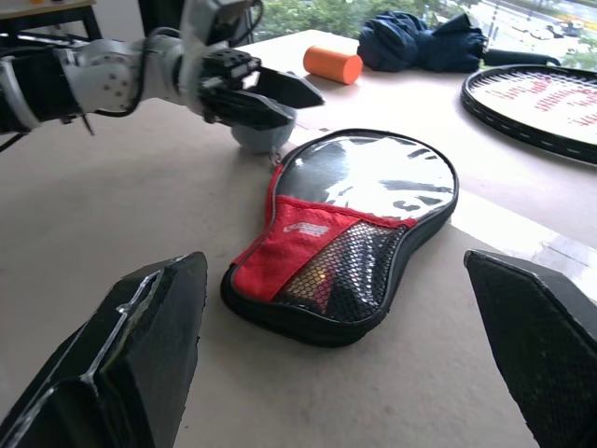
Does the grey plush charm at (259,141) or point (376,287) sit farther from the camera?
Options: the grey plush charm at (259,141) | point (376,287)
the grey plush charm at (259,141)
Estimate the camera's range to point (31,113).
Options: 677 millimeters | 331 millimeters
331 millimeters
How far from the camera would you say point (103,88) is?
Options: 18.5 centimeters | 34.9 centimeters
34.9 centimeters
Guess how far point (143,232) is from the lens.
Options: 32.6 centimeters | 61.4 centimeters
32.6 centimeters
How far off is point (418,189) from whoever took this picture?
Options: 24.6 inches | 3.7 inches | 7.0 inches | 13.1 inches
13.1 inches
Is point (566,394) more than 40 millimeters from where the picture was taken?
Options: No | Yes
Yes
